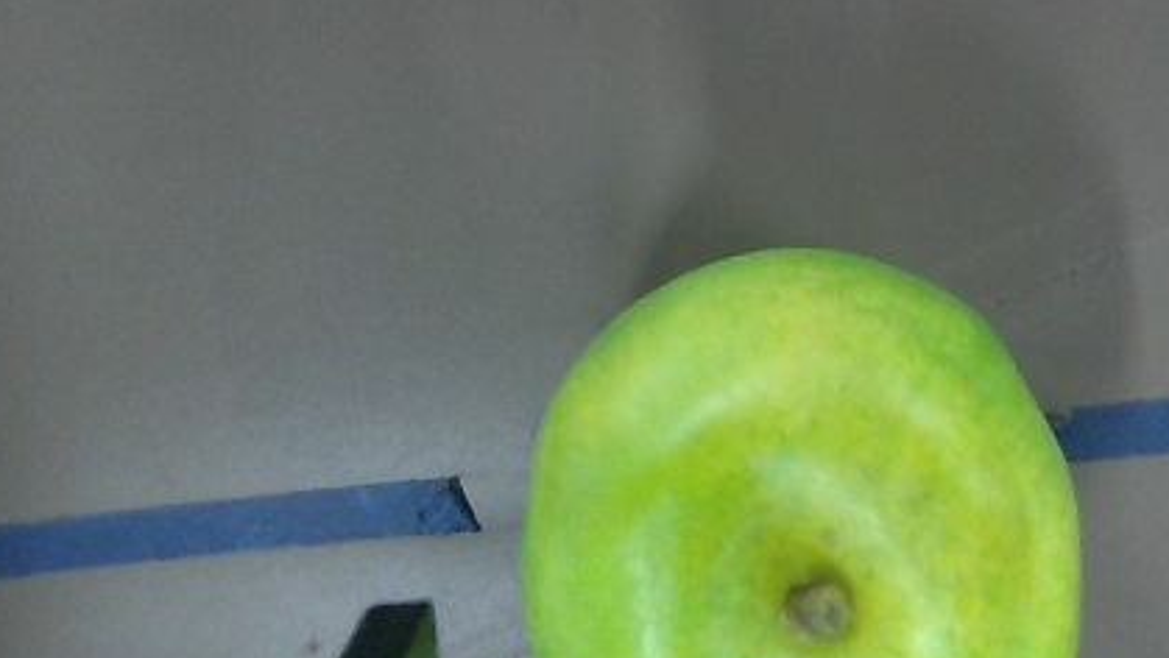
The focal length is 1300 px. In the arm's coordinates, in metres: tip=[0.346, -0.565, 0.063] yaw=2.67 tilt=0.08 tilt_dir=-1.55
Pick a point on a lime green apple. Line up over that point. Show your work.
Lime green apple: at (807, 561)
Going straight down, the gripper lands at: (822, 593)
Gap right in the picture ≈ -0.002 m
Gap up in the picture ≈ 0.004 m
Picture right, in the arm's axes = (cos(yaw), sin(yaw)) = (cos(2.67), sin(2.67)) = (-0.891, 0.454)
Picture up, in the arm's axes = (-sin(yaw), cos(yaw)) = (-0.454, -0.891)
Move = gap right · picture right + gap up · picture up = -0.002 · (-0.891, 0.454) + 0.004 · (-0.454, -0.891) = (0.000, -0.004) m
Goal = tip + move = (0.346, -0.565) + (0.000, -0.004) = (0.346, -0.569) m
Length of the move = √(0.000² + (-0.004)²) = 0.004 m
Lined up before the move (within 0.02 m)? 0.004 < 0.02, so yes
